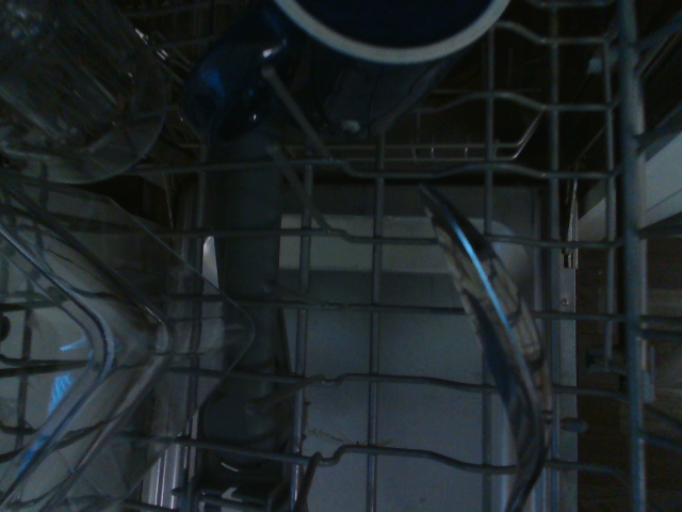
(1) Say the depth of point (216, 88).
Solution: 7.3 in.
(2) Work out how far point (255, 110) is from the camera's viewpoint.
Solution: 8.1 in.
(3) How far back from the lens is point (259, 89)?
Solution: 7.6 in.
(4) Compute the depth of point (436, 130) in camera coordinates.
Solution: 22.0 in.
